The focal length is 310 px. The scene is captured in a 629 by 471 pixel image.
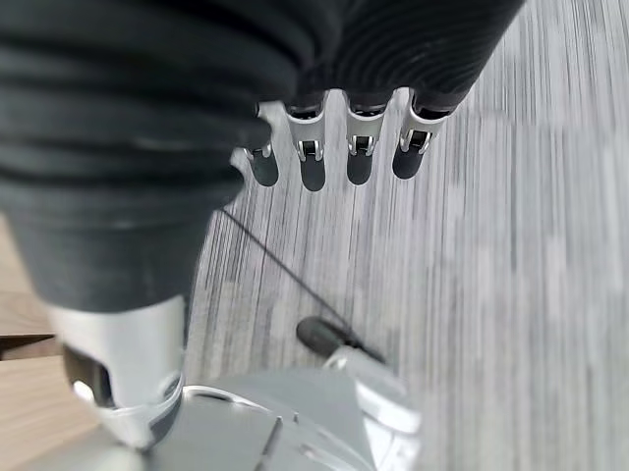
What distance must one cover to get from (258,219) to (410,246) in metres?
0.319

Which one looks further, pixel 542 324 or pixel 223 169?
pixel 542 324

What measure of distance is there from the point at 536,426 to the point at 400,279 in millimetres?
345

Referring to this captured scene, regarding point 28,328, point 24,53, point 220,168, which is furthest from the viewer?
point 28,328

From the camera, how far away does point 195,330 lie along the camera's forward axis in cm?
63.7

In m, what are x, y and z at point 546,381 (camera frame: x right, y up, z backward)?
(0.450, -0.239, -0.563)

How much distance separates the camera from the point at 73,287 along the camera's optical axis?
0.056 meters

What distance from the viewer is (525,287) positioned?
1.953 feet

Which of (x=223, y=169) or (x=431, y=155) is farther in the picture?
(x=431, y=155)

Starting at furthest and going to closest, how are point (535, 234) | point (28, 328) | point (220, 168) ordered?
point (535, 234) → point (28, 328) → point (220, 168)

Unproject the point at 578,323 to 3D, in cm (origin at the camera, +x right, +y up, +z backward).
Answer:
(51.9, -13.7, -57.6)

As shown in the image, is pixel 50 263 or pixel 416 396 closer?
pixel 50 263

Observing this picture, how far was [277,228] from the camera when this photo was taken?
2.165 feet

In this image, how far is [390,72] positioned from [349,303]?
565 millimetres

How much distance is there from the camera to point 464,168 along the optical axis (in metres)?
0.647

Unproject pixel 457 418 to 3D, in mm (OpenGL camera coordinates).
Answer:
(287, -307, -566)

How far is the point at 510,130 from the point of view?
25.75 inches

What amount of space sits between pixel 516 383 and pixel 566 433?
116 millimetres

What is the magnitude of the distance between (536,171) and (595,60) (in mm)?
310

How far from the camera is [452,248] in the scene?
619mm

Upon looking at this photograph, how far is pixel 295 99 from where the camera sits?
0.107m

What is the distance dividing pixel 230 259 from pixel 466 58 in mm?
613

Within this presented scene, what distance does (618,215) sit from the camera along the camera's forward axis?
606mm
